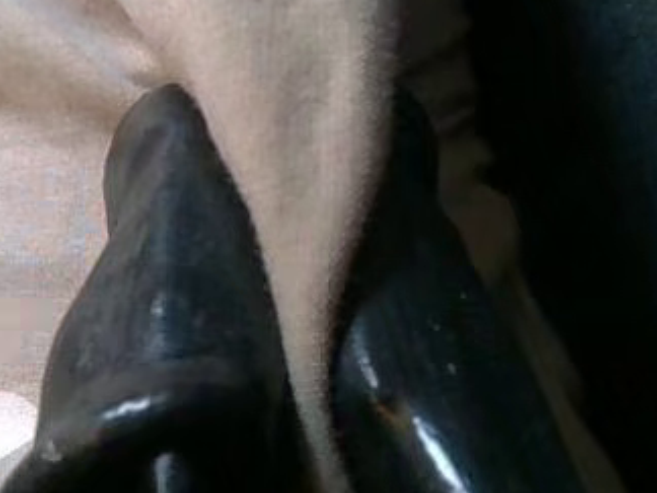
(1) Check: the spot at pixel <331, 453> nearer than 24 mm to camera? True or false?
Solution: false
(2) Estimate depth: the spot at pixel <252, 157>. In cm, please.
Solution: About 6.1 cm from the camera.
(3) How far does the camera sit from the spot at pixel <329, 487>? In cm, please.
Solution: That's 6.0 cm.
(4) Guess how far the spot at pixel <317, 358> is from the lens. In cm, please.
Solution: Approximately 5.9 cm.
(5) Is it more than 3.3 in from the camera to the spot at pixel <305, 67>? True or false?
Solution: false
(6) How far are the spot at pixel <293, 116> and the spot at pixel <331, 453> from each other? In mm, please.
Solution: My estimate is 25 mm.
